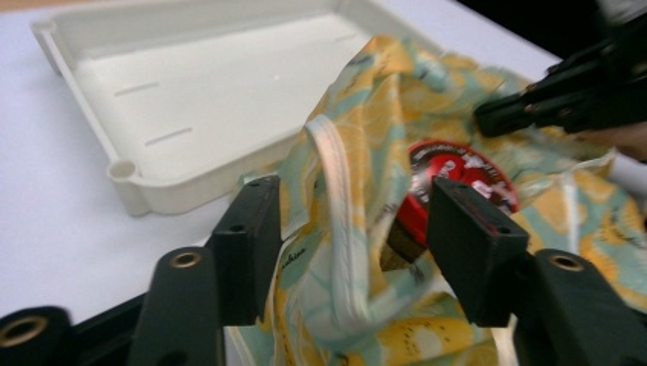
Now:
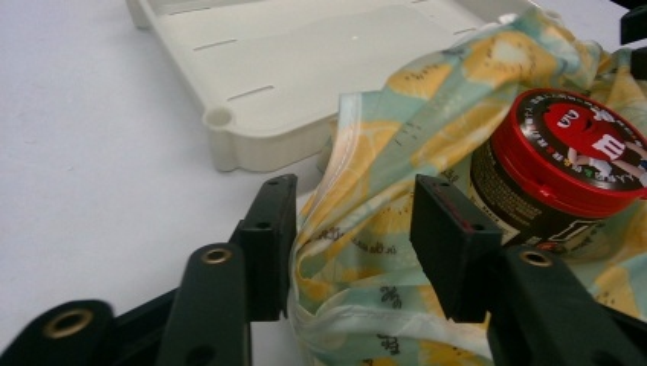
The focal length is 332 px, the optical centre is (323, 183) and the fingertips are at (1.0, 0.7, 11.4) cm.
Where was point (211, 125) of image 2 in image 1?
[114, 177]
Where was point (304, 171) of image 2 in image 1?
[217, 210]
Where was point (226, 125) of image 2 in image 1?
[129, 176]
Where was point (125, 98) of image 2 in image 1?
[39, 146]
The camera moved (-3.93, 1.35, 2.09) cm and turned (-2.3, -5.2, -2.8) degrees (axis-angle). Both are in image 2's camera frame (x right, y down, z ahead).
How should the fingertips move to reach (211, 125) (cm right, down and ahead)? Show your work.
Same point in image 1: (114, 177)
Lens distortion: small
Without the rotation = (114, 177) rotated by (2.3, 5.2, 2.8) degrees = (154, 155)
Parallax in x = 154 − 211 = -57 px
Pixels from centre = 154 − 323 = -169 px
Depth = (focal length × move right − pixels from centre × move ahead) / parallax = (332 × (-3.93) − (-169) × 2.09) / (-57) = (-1304.76 − (-353.21)) / (-57) = -951.55 / (-57) = 16.7 cm
Right of the camera = (x − centre x) × depth / focal length = (211 − 323) × 16.7 / 332 = -5.6 cm
Down from the camera = (y − centre y) × depth / focal length = (125 − 183) × 16.7 / 332 = -2.9 cm
From the fingertips = (right, down, depth) − fingertips = (-5.6, -2.9, 16.7) − (1.0, 0.7, 11.4) = (-6.6, -3.6, 5.3) cm
Between the fingers? no
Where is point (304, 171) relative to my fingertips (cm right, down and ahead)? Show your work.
Same point in image 1: (217, 210)
Lens distortion: small
Without the rotation = (217, 210) rotated by (2.3, 5.2, 2.8) degrees = (249, 192)
Parallax in x = 249 − 304 = -55 px
Pixels from centre = 249 − 323 = -74 px
Depth = (focal length × move right − pixels from centre × move ahead) / parallax = (332 × (-3.93) − (-74) × 2.09) / (-55) = (-1304.76 − (-154.66)) / (-55) = -1150.1 / (-55) = 20.9 cm
Right of the camera = (x − centre x) × depth / focal length = (304 − 323) × 20.9 / 332 = -1.2 cm
Down from the camera = (y − centre y) × depth / focal length = (171 − 183) × 20.9 / 332 = -0.8 cm
From the fingertips = (right, down, depth) − fingertips = (-1.2, -0.8, 20.9) − (1.0, 0.7, 11.4) = (-2.2, -1.5, 9.5) cm
Between the fingers? no
